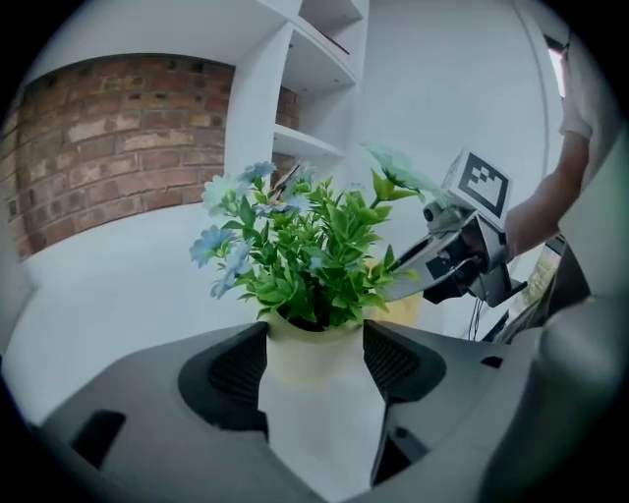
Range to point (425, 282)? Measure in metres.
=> 0.125 meters
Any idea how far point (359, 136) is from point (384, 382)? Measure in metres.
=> 0.521 meters
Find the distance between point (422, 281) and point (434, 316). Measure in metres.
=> 0.179 meters
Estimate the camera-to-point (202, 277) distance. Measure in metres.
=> 0.216 meters
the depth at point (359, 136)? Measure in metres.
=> 0.365 meters
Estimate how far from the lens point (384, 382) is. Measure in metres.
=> 0.061 meters
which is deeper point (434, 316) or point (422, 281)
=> Point (434, 316)
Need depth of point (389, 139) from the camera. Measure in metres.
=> 0.322 meters
